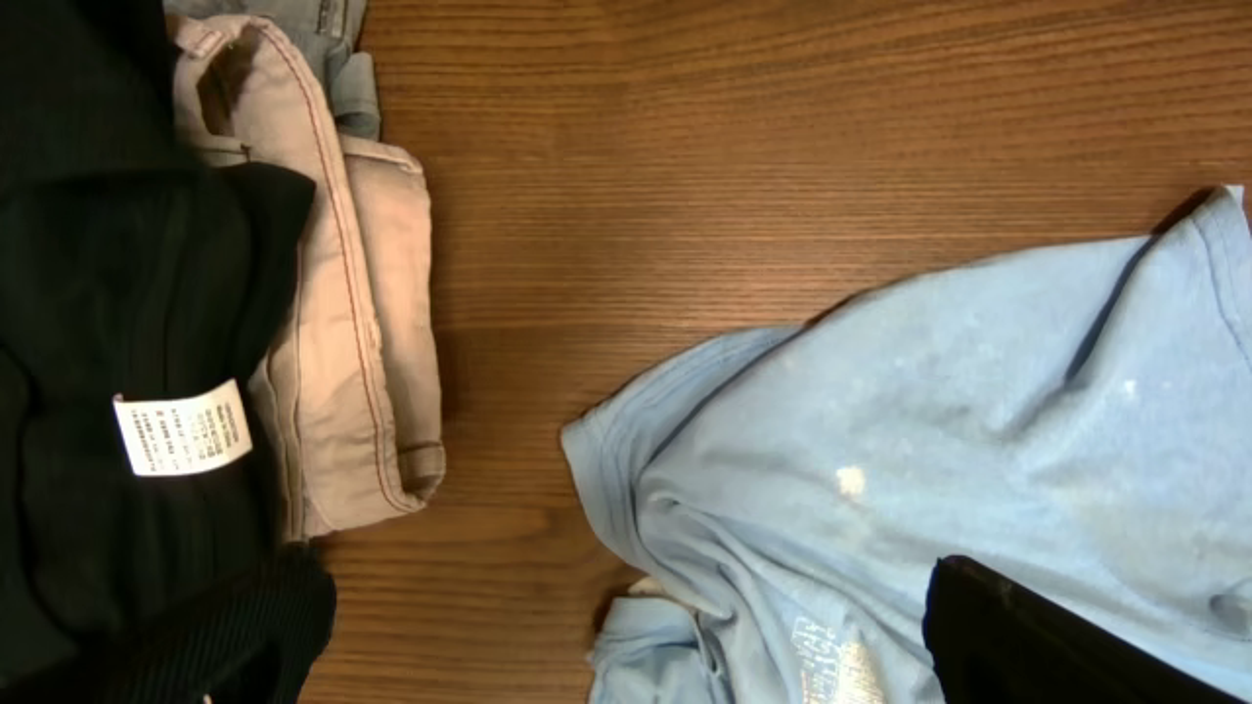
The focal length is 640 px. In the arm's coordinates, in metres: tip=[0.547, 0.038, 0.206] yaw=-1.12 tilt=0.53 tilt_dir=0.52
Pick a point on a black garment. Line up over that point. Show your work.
Black garment: at (149, 237)
Where the gripper would land: (639, 457)
Error right in the picture ≈ -0.142 m
Error up in the picture ≈ 0.072 m
Picture right, in the arm's axes = (cos(yaw), sin(yaw)) = (cos(-1.12), sin(-1.12)) = (0.436, -0.900)
Picture up, in the arm's axes = (-sin(yaw), cos(yaw)) = (0.900, 0.436)
Move = error right * picture right + error up * picture up = -0.142 * (0.436, -0.900) + 0.072 * (0.900, 0.436) = (0.003, 0.159) m
Target = tip + move = (0.547, 0.038) + (0.003, 0.159) = (0.550, 0.197) m
Distance to move = sqrt(0.003^2 + 0.159^2) = 0.159 m
Lined up to begin with (within 0.02 m)? 0.159 >= 0.02, so no
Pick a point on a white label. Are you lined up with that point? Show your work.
White label: at (184, 437)
Where the gripper would land: (639, 457)
Error right in the picture ≈ -0.134 m
Error up in the picture ≈ 0.015 m
Picture right, in the arm's axes = (cos(yaw), sin(yaw)) = (cos(-1.12), sin(-1.12)) = (0.436, -0.900)
Picture up, in the arm's axes = (-sin(yaw), cos(yaw)) = (0.900, 0.436)
Move = error right * picture right + error up * picture up = -0.134 * (0.436, -0.900) + 0.015 * (0.900, 0.436) = (-0.045, 0.127) m
Target = tip + move = (0.547, 0.038) + (-0.045, 0.127) = (0.502, 0.165) m
Distance to move = sqrt((-0.045)^2 + 0.127^2) = 0.135 m
Lined up (within 0.02 m)? 0.135 >= 0.02, so no
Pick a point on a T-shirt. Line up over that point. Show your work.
T-shirt: at (998, 419)
Where the gripper would land: (639, 457)
Error right in the picture ≈ 0.168 m
Error up in the picture ≈ 0.021 m
Picture right, in the arm's axes = (cos(yaw), sin(yaw)) = (cos(-1.12), sin(-1.12)) = (0.436, -0.900)
Picture up, in the arm's axes = (-sin(yaw), cos(yaw)) = (0.900, 0.436)
Move = error right * picture right + error up * picture up = 0.168 * (0.436, -0.900) + 0.021 * (0.900, 0.436) = (0.092, -0.142) m
Target = tip + move = (0.547, 0.038) + (0.092, -0.142) = (0.639, -0.104) m
Distance to move = sqrt(0.092^2 + (-0.142)^2) = 0.169 m
Lined up to begin with (within 0.02 m)? 0.169 >= 0.02, so no
